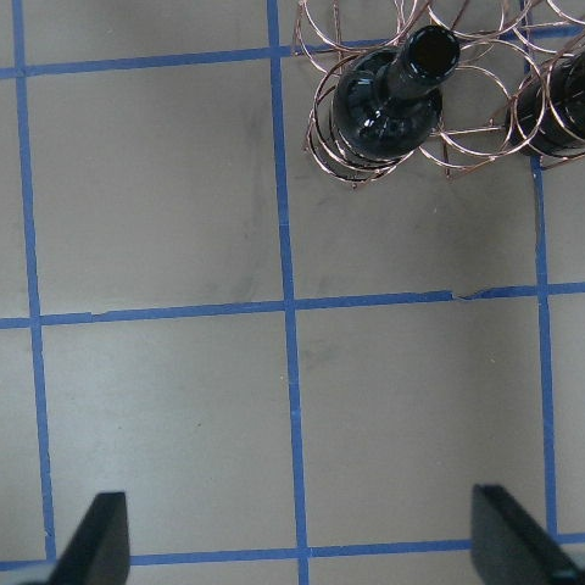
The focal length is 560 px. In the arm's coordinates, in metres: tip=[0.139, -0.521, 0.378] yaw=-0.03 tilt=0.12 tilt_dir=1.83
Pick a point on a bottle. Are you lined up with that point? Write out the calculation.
Bottle: at (388, 106)
Spot straight below the gripper: (282, 363)
Offset right in the picture ~ 0.067 m
Offset up in the picture ~ 0.177 m
Picture right, in the arm's axes = (cos(yaw), sin(yaw)) = (cos(-0.03), sin(-0.03)) = (1.000, -0.030)
Picture up, in the arm's axes = (-sin(yaw), cos(yaw)) = (0.030, 1.000)
Move = offset right * picture right + offset up * picture up = 0.067 * (1.000, -0.030) + 0.177 * (0.030, 1.000) = (0.072, 0.175) m
Target = tip + move = (0.139, -0.521) + (0.072, 0.175) = (0.211, -0.346) m
Distance to move = sqrt(0.072**2 + 0.175**2) = 0.189 m
Lined up (within 0.02 m)? 0.189 >= 0.02, so no
